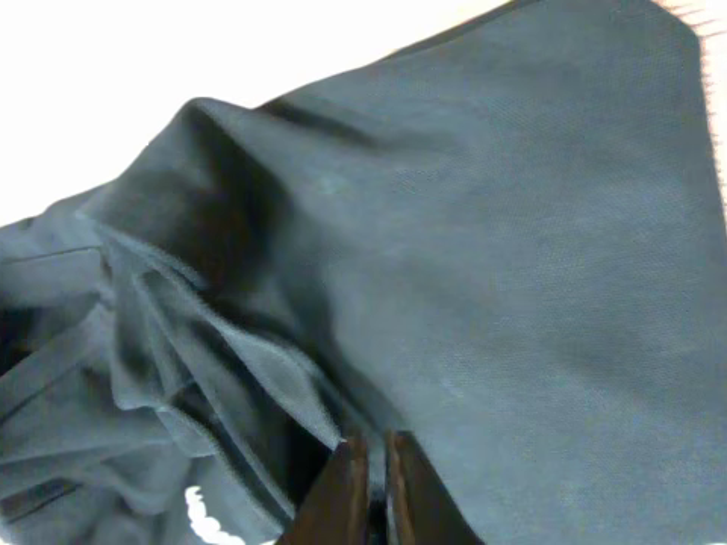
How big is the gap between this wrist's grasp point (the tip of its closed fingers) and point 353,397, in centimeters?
8.6

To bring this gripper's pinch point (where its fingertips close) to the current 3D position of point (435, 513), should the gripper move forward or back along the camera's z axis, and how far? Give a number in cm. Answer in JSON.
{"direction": "back", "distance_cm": 3.4}

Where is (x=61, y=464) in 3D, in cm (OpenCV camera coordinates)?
(-14.0, 8.9, 23.2)

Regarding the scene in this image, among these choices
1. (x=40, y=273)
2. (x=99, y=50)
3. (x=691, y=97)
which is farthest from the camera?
(x=40, y=273)

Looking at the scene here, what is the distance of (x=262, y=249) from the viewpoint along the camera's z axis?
0.579ft

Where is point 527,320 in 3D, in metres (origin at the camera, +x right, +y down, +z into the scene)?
(0.056, 0.016, 0.164)

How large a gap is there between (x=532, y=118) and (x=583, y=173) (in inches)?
0.91

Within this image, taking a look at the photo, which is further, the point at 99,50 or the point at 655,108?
the point at 99,50

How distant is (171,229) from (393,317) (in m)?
0.078

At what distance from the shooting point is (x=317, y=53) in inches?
6.54

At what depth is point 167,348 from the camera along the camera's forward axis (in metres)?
0.179

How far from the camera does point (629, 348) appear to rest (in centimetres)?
15.6

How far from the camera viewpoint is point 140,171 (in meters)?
0.160

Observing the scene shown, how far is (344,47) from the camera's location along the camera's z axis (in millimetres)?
163

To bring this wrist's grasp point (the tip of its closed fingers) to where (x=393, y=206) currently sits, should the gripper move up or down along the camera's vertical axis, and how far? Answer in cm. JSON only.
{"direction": "up", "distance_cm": 5.7}

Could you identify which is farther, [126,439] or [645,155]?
[126,439]

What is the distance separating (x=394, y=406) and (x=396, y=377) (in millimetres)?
11

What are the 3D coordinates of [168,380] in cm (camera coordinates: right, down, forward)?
(-6.9, 3.9, 17.8)

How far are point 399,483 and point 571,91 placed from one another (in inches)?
4.93

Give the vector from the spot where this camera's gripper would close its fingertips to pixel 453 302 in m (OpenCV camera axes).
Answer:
(0.027, -0.024, 0.075)

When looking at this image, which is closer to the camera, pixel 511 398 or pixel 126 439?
pixel 511 398

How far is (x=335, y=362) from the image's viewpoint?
180mm

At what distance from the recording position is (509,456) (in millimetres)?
172

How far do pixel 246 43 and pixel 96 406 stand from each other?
15.9cm

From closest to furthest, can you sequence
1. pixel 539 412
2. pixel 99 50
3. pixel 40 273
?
pixel 539 412 < pixel 99 50 < pixel 40 273

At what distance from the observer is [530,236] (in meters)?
0.159

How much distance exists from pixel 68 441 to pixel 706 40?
270 mm
